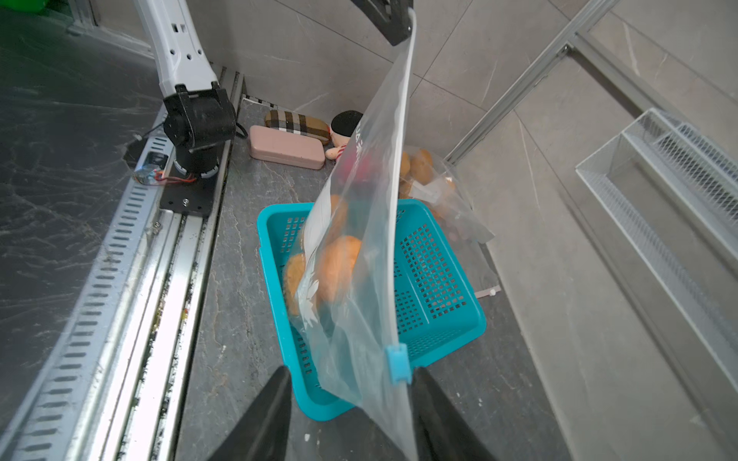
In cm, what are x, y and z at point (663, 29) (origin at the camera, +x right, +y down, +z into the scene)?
(61.6, -37.7, 51.7)

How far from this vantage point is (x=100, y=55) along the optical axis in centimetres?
49.3

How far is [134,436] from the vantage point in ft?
0.92

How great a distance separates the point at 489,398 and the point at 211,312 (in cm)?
52.2

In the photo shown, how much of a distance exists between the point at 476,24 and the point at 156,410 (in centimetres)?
90.2

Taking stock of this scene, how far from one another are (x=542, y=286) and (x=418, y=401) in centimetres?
72.2

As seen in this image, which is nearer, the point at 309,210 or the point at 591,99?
the point at 309,210

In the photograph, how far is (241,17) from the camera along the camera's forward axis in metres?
0.56

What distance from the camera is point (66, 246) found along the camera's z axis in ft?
1.09

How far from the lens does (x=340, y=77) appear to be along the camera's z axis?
2.254ft

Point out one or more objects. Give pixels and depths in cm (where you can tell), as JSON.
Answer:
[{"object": "blue slider", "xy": [396, 363]}, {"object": "plaid case", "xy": [296, 121], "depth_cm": 60.4}]

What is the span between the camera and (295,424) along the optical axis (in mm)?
345

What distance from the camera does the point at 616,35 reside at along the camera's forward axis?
580mm

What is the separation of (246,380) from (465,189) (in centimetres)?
83.5

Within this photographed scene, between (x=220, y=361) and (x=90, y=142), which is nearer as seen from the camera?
(x=220, y=361)

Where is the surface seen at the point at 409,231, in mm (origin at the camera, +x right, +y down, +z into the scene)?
(115, 2, 556)

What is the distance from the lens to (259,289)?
413 millimetres

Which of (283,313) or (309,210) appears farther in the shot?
(309,210)
